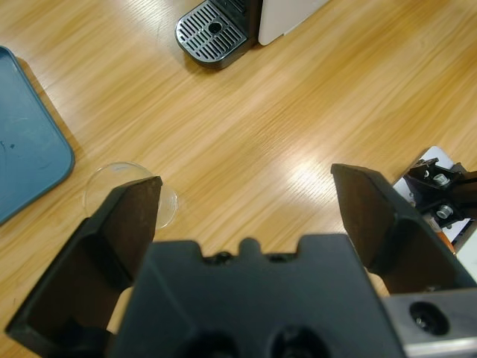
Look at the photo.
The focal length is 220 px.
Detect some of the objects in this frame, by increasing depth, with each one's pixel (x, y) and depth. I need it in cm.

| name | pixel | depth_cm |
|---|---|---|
| blue tray | [36, 156] | 28.8 |
| black coffee machine | [215, 33] | 29.8 |

